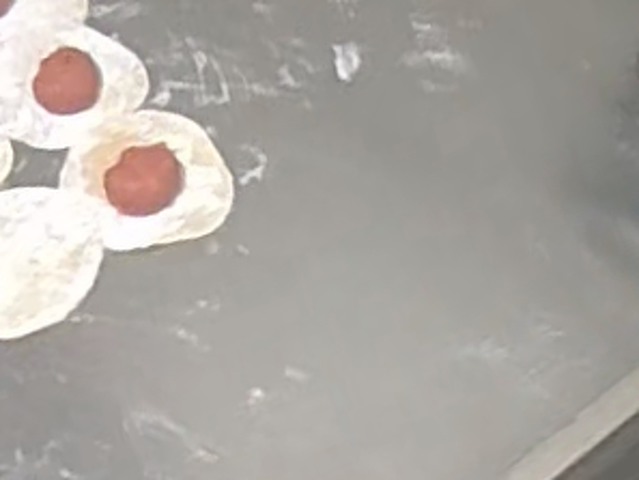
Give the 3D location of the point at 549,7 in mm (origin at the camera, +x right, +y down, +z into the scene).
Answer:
(131, -132, 697)

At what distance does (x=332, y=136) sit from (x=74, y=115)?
13.5 cm

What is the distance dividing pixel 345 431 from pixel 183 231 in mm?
126

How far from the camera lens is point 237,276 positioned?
1.934 ft

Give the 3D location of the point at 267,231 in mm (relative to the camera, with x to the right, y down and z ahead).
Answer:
(-26, -4, 604)

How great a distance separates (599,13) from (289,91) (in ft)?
0.611

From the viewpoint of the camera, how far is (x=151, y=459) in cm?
53.4

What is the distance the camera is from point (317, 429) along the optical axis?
553mm

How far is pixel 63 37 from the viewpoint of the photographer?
2.166 ft

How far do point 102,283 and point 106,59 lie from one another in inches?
5.42

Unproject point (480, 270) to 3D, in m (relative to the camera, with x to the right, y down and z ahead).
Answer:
(0.078, 0.014, 0.606)

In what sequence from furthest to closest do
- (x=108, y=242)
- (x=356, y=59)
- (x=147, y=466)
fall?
(x=356, y=59) → (x=108, y=242) → (x=147, y=466)

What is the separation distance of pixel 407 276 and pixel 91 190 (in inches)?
6.35

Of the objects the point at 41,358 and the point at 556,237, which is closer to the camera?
the point at 41,358

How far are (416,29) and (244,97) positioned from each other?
0.346 ft

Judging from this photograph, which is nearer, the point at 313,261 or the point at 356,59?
the point at 313,261

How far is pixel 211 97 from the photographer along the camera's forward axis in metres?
0.646

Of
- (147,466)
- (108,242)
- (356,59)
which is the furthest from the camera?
(356,59)

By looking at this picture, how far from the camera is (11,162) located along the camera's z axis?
0.612 metres

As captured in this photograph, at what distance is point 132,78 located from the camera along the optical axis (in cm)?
64.5

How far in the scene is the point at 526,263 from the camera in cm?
61.0

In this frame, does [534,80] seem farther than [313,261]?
Yes

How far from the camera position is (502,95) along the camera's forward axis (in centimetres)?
66.3
